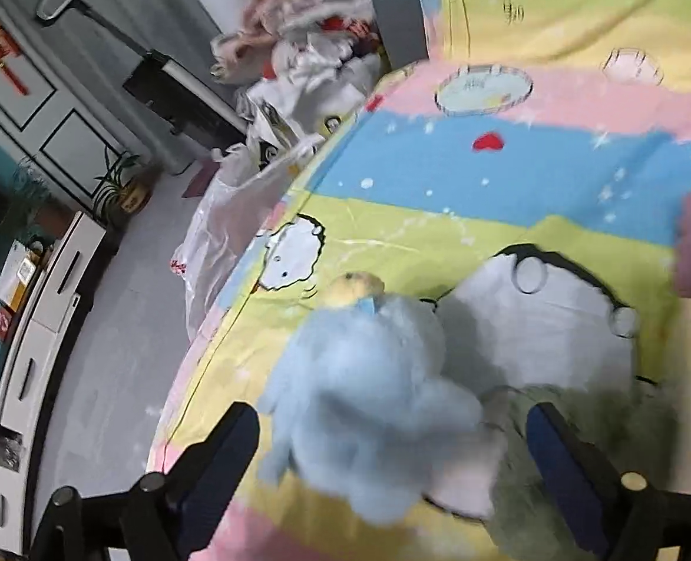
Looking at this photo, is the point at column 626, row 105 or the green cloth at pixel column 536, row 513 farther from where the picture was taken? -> point at column 626, row 105
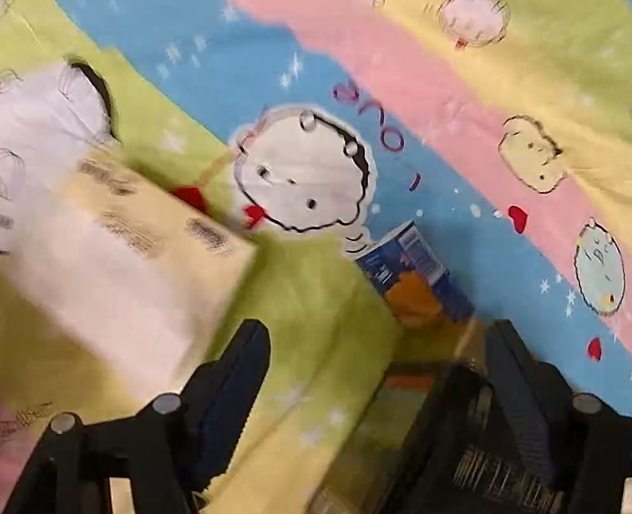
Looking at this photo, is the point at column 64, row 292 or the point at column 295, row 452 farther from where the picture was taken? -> point at column 295, row 452
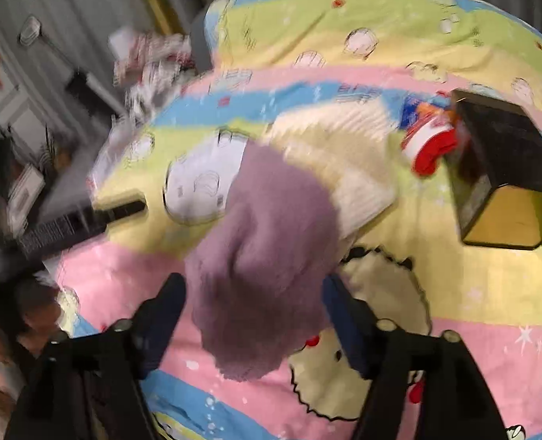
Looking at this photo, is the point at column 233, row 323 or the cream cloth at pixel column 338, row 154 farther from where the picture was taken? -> cream cloth at pixel column 338, row 154
